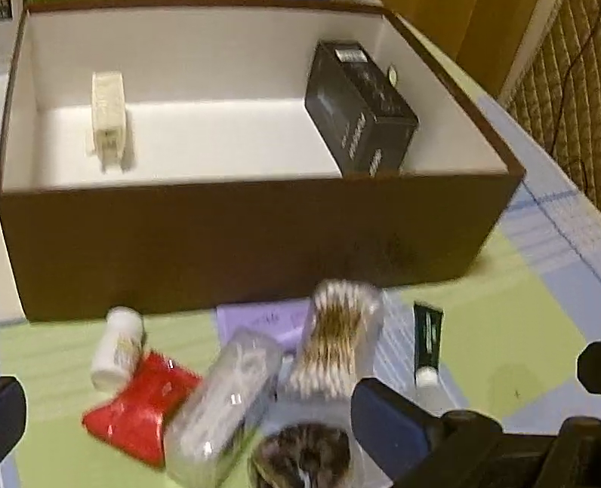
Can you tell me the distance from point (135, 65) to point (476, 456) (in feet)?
1.577

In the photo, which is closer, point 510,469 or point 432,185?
point 510,469

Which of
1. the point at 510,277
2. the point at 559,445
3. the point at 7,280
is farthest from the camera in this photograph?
the point at 510,277

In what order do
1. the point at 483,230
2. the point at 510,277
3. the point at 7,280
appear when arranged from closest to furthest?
the point at 7,280
the point at 483,230
the point at 510,277

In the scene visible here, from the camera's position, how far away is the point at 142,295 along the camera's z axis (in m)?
0.351

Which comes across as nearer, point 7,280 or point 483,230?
point 7,280

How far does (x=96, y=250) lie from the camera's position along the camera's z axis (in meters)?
0.307

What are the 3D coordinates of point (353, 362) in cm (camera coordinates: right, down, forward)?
(3.3, 7.1, 33.4)

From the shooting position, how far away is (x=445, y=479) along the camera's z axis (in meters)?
0.079

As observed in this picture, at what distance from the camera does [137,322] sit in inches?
13.48

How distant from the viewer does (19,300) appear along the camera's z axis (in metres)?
0.323

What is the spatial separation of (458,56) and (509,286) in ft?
2.417

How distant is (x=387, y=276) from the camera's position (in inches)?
16.47

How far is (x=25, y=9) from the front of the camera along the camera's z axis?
402mm

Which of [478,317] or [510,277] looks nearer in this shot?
[478,317]

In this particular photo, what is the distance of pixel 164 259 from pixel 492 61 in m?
1.028

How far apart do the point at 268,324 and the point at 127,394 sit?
4.34 inches

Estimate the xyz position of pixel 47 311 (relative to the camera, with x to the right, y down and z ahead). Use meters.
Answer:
(-0.164, 0.045, 0.338)

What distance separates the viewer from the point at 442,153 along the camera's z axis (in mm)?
468

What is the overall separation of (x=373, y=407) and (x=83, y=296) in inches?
10.19

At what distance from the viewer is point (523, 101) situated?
42.19 inches

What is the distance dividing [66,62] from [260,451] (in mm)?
376

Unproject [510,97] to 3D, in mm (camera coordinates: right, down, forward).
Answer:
(449, -299, 1094)
